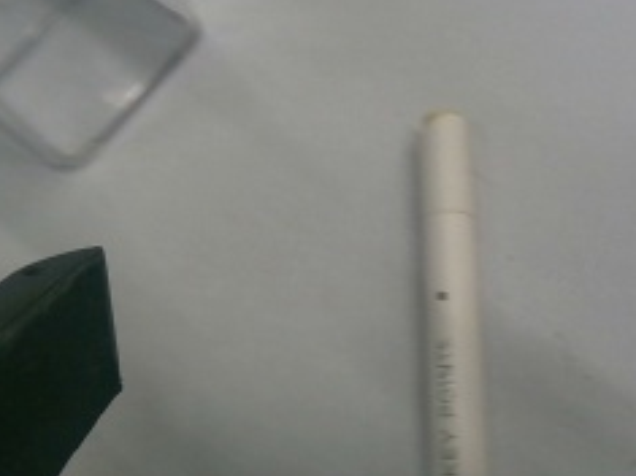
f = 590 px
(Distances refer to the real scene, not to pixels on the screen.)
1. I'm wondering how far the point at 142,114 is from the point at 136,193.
0.024 m
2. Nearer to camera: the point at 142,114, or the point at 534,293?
the point at 534,293
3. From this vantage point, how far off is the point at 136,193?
0.160 m
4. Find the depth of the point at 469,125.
0.156 m
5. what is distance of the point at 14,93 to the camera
0.175 m
